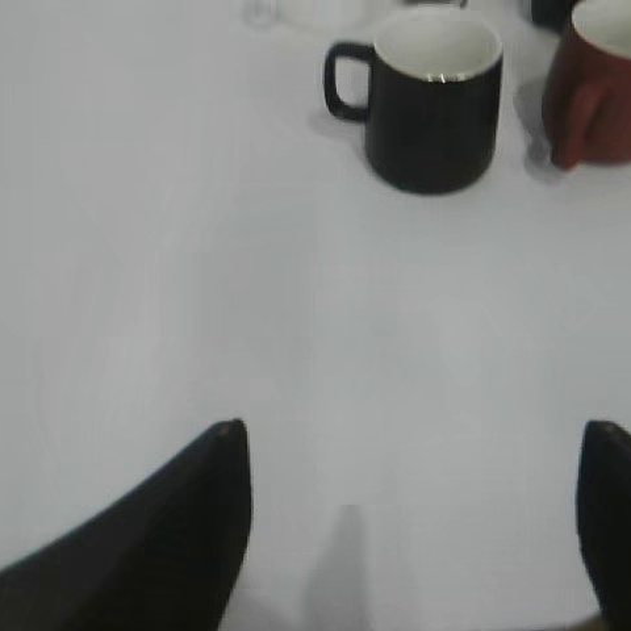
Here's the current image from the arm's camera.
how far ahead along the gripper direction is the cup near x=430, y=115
roughly 31.3 cm
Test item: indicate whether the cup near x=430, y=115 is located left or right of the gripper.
right
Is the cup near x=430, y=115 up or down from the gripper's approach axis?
up
